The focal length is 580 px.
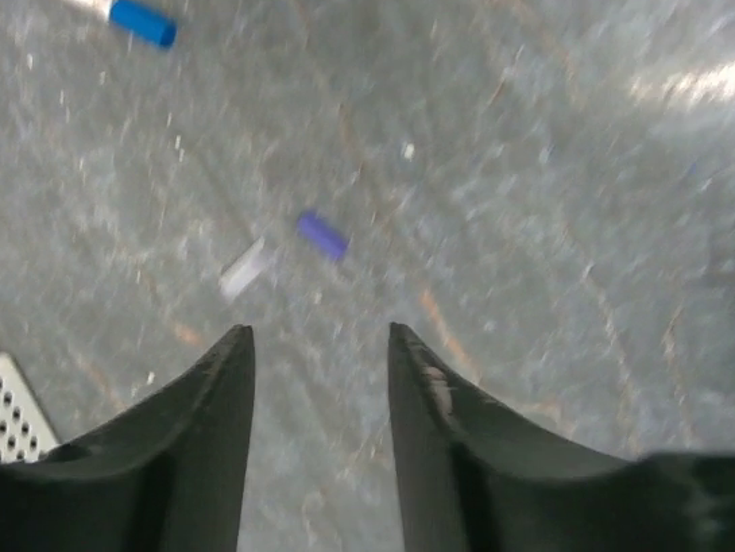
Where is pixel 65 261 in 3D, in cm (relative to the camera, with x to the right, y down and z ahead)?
(-20.8, -1.0, 38.6)

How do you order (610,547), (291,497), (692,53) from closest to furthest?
(610,547)
(692,53)
(291,497)

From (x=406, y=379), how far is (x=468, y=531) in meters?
0.05

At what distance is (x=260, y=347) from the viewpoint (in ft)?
1.24

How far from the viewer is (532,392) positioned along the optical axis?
0.35 meters

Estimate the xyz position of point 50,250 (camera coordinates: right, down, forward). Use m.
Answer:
(-0.218, -0.018, 0.384)

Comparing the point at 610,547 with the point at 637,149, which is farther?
the point at 637,149

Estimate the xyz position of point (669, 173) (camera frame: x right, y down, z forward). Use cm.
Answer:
(13.7, -4.7, 27.4)

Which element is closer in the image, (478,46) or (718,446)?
(478,46)

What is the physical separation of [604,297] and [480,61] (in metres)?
0.14

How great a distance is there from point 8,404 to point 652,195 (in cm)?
46.1

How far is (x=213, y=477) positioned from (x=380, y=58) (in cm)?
23.5

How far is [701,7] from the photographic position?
24.2 centimetres

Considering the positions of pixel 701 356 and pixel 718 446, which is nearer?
pixel 701 356

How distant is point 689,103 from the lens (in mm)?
259

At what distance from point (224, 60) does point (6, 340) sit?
0.989 ft

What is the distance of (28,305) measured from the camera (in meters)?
0.41

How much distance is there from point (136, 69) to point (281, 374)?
8.13 inches

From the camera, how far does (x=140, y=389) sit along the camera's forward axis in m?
0.43

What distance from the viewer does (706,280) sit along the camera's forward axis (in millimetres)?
293

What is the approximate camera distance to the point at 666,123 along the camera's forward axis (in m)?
0.27

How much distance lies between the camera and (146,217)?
13.90 inches

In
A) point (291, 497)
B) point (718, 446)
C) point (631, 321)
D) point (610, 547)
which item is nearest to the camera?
point (610, 547)
